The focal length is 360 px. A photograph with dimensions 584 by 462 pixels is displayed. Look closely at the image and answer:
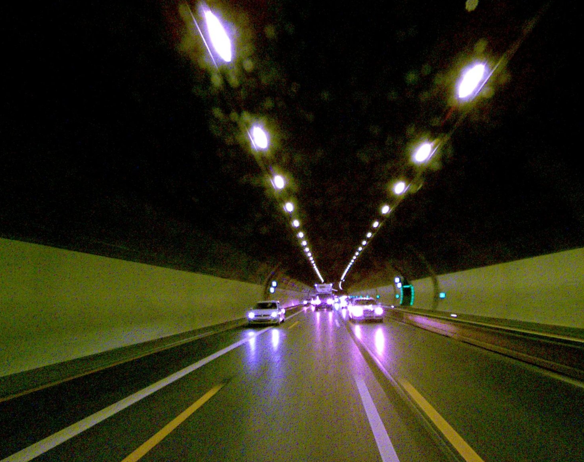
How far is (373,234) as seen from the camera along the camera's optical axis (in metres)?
35.2

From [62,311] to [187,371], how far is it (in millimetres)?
4402

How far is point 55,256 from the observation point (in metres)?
10.1

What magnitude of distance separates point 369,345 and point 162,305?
9.59 metres

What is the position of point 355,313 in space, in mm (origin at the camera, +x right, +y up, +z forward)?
(4077, -5150, 22089)

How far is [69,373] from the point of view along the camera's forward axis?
864 cm

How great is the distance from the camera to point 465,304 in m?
23.7

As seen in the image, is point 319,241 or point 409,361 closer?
point 409,361

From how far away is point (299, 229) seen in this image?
1240 inches

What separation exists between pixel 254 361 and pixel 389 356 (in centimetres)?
359

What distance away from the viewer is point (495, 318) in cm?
1821

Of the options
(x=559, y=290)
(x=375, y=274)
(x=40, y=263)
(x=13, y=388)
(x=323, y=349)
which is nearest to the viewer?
(x=13, y=388)

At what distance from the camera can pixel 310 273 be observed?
77.4 meters

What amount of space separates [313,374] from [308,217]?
2127 centimetres

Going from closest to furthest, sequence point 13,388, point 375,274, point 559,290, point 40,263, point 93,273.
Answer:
point 13,388 < point 40,263 < point 93,273 < point 559,290 < point 375,274

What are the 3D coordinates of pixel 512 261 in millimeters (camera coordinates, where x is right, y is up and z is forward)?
(11156, -1433, 17314)

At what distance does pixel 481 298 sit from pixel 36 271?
21.7 metres

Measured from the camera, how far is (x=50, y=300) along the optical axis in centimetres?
993

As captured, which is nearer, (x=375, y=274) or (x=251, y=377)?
(x=251, y=377)

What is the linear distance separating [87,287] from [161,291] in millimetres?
4865

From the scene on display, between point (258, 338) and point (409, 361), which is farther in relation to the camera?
point (258, 338)

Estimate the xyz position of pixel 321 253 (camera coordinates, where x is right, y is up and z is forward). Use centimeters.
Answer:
(448, -338, 5320)

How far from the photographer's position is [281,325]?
21.1 metres
